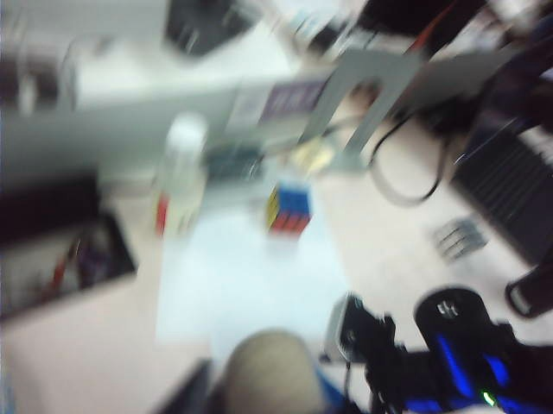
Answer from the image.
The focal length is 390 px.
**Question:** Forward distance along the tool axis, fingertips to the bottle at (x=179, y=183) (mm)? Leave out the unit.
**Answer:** 368

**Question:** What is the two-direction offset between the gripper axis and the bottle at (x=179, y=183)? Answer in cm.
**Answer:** 12.2 left; 12.6 down

